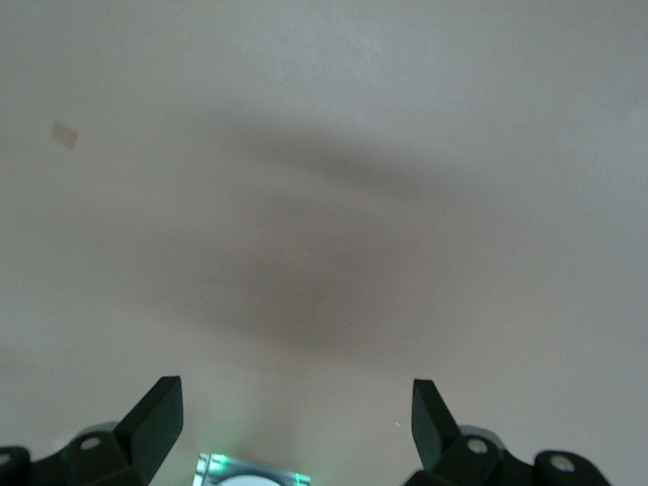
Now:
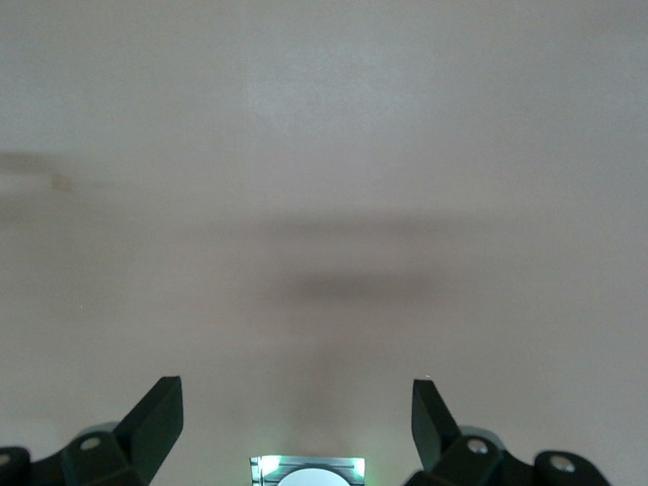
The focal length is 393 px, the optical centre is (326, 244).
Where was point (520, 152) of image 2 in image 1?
[565, 253]
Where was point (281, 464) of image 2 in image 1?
[227, 463]
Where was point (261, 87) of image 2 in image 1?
[331, 104]
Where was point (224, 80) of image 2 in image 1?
[292, 82]
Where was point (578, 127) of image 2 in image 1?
[628, 246]
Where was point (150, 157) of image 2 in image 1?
[180, 139]
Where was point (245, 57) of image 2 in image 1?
[324, 65]
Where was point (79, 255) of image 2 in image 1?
[67, 219]
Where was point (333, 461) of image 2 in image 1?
[282, 473]
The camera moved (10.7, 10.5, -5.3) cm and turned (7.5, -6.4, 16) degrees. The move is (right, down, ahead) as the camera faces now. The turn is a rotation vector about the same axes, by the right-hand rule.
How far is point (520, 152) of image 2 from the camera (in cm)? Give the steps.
Same point in image 1: (565, 253)
Lens distortion: small
With the camera's turn undone = (565, 253) rotated by (-7.5, 6.4, -16) degrees = (629, 229)
Shift in x = 629 − 520 = 109 px
Pixels from centre = 629 − 326 = 303 px
Depth = (focal length × move right − pixels from centre × move ahead) ÷ shift = (393 × 10.7 − 303 × (-5.3)) ÷ 109 = (4205.1 − (-1605.9)) ÷ 109 = 5811 ÷ 109 = 53.3 cm
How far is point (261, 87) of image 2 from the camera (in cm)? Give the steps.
Same point in image 1: (331, 104)
Lens distortion: small
With the camera's turn undone = (331, 104) rotated by (-7.5, 6.4, -16) degrees = (343, 157)
Shift in x = 343 − 261 = 82 px
Pixels from centre = 343 − 326 = 17 px
Depth = (focal length × move right − pixels from centre × move ahead) ÷ shift = (393 × 10.7 − 17 × (-5.3)) ÷ 82 = (4205.1 − (-90.1)) ÷ 82 = 4295.2 ÷ 82 = 52.4 cm
